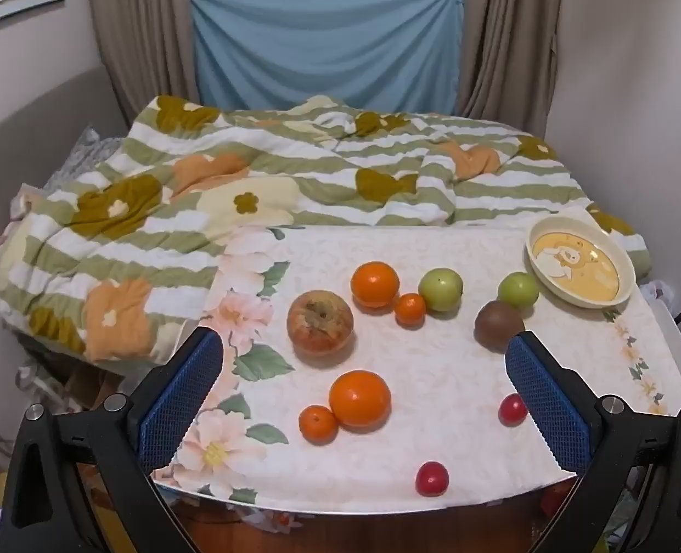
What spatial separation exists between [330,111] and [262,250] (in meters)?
0.978

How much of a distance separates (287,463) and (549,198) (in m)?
0.990

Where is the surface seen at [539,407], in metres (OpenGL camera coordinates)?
(0.057, -0.041, -0.082)

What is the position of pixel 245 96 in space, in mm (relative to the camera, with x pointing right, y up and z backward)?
(-498, 890, -1482)

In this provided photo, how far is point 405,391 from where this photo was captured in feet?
1.113

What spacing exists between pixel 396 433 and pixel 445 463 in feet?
0.193

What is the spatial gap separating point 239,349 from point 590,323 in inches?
18.10

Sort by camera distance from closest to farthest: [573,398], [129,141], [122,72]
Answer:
[573,398], [129,141], [122,72]

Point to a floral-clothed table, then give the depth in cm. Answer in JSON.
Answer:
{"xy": [451, 453], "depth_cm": 28.6}

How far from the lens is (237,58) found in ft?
4.405

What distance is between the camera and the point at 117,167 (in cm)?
91.2

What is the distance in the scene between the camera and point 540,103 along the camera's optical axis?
121.1 centimetres

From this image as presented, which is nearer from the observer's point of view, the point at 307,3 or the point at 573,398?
the point at 573,398

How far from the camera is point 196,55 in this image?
4.214 ft

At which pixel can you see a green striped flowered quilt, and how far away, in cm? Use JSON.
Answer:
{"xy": [270, 189], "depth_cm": 86.9}

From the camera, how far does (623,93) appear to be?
0.712 meters

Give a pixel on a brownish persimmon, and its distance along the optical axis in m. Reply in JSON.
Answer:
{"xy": [499, 326], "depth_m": 0.347}

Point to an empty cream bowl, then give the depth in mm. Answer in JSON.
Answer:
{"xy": [581, 262], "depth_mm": 441}

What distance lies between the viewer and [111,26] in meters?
0.943

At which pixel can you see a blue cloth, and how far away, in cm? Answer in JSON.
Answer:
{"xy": [326, 42], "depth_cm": 130.3}

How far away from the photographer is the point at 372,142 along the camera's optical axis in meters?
1.142

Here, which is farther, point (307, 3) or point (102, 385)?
point (307, 3)
